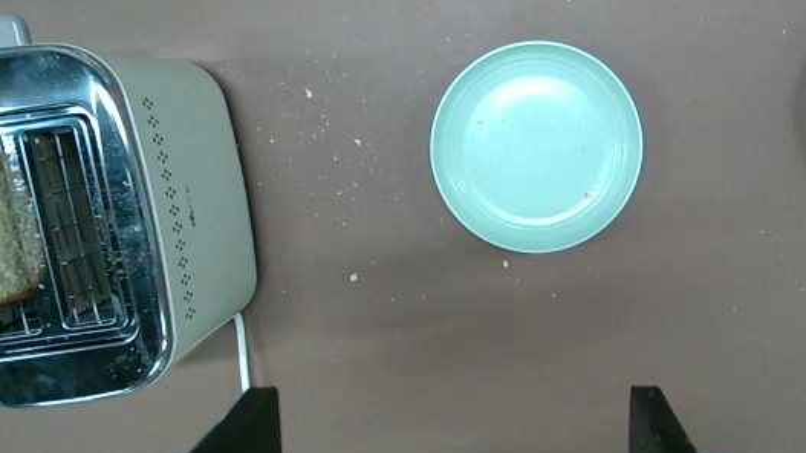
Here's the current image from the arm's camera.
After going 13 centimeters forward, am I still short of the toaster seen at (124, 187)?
Yep
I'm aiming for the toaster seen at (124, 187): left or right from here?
left
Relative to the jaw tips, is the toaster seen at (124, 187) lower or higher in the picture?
Higher
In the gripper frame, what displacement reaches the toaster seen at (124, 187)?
Left by 23.9 centimeters, then up by 3.3 centimeters, then forward by 23.6 centimeters
